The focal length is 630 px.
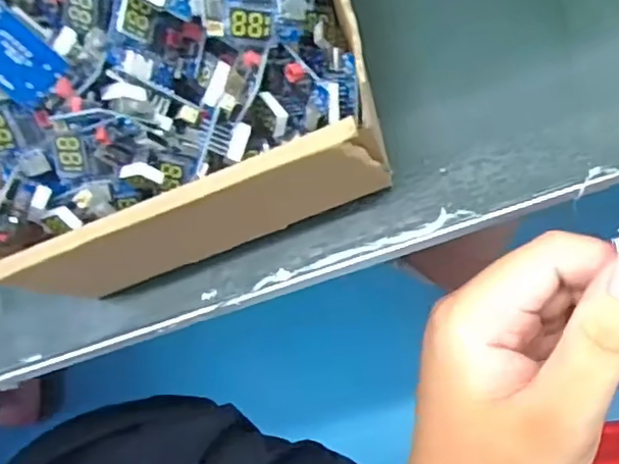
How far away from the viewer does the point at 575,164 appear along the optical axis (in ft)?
0.737

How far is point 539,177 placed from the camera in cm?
22.8

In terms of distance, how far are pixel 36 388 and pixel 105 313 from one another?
1.016 meters

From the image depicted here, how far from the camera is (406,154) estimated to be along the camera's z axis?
24.3 centimetres

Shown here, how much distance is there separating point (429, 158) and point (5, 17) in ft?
0.465

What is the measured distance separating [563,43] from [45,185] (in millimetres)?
192

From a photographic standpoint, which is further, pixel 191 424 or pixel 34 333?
pixel 191 424

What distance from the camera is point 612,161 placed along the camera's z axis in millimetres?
221

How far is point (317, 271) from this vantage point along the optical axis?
24.6 centimetres

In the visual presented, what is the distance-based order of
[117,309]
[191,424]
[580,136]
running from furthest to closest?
[191,424] → [117,309] → [580,136]

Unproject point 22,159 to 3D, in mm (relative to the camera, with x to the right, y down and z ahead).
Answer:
(-94, -22, 235)

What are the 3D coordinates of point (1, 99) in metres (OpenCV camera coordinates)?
(-0.098, -0.041, 0.234)

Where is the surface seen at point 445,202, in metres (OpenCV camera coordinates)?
(0.052, -0.011, 0.236)

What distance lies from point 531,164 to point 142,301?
163mm

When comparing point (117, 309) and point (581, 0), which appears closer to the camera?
point (581, 0)

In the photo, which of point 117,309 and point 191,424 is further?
point 191,424

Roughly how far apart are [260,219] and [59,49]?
8.1 cm

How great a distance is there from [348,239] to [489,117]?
0.070 m

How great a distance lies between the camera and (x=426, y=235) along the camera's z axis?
23.7cm

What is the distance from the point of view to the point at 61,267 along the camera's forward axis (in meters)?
0.243

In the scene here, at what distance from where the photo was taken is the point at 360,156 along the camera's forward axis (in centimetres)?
20.6

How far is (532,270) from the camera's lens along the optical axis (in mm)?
214

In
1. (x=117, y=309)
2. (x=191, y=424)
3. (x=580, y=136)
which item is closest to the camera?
(x=580, y=136)
